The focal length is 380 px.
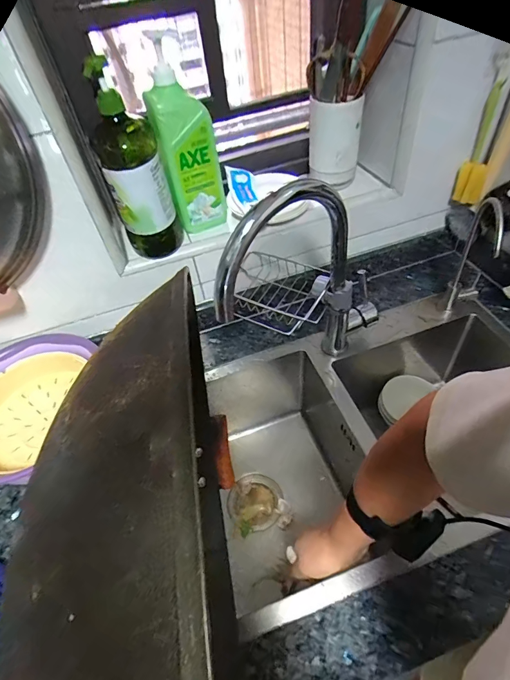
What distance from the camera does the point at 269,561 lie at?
691 mm

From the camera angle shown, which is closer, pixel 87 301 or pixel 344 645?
pixel 344 645

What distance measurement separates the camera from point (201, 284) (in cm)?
73.5

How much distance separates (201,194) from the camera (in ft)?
2.14

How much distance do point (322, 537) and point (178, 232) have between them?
538 millimetres

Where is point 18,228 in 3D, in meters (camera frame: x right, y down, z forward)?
(-0.337, -0.160, 0.542)

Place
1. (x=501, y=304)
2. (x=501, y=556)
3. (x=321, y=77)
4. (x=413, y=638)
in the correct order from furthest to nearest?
(x=501, y=304) → (x=321, y=77) → (x=501, y=556) → (x=413, y=638)

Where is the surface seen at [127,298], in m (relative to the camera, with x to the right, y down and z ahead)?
(-0.253, -0.083, 0.753)

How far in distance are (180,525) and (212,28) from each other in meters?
0.70

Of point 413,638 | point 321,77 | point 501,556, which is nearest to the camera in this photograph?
point 413,638

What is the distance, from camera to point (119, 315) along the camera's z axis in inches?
28.74

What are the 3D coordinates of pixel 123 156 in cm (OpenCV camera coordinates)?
(-19.5, -27.3, 56.3)

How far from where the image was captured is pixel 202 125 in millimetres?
580

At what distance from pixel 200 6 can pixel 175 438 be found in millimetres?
661

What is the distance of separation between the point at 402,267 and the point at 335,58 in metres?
0.44

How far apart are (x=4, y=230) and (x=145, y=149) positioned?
0.23m

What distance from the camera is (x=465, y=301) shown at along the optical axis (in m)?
0.76

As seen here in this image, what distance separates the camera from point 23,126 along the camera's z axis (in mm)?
468

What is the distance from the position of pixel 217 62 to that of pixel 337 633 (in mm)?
824

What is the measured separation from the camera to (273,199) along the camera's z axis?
474mm

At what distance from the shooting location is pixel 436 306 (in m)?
0.78

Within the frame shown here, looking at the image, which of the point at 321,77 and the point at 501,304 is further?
the point at 501,304

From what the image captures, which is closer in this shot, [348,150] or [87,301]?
[348,150]
